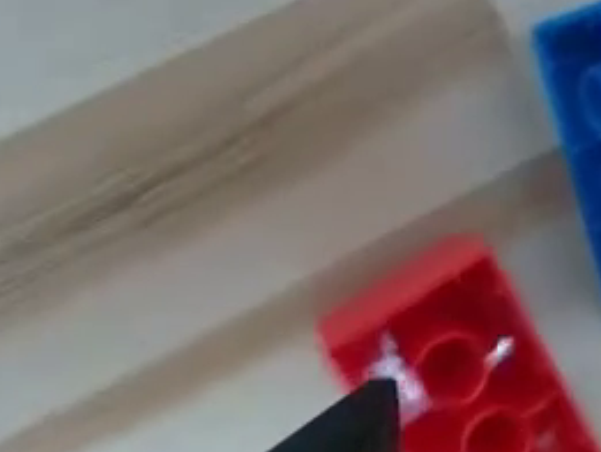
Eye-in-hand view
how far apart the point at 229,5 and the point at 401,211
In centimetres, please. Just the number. 4.4
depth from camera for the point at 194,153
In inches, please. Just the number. 5.2
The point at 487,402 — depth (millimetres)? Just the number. 121
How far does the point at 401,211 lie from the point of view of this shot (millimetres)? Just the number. 135
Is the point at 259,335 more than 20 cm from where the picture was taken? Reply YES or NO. NO
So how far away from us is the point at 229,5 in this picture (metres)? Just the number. 0.130
